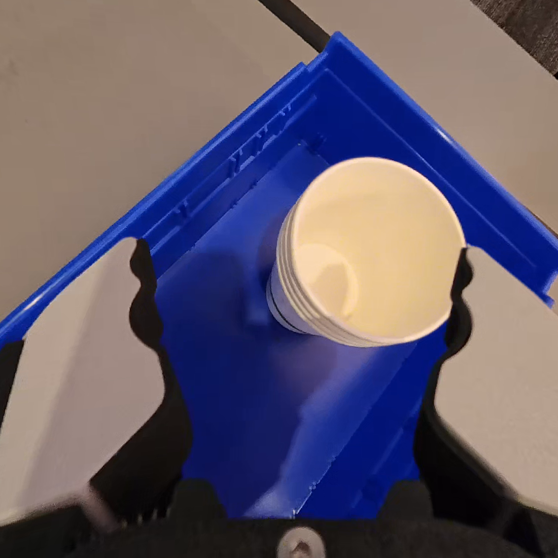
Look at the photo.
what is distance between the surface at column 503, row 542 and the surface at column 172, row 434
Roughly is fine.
5 cm
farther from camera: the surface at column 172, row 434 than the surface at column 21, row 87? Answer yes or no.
no
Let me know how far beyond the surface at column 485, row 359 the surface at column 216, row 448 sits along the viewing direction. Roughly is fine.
21 cm
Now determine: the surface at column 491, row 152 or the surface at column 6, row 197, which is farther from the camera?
the surface at column 491, row 152
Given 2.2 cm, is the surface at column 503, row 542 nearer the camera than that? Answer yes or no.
no
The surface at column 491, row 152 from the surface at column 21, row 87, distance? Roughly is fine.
40 cm
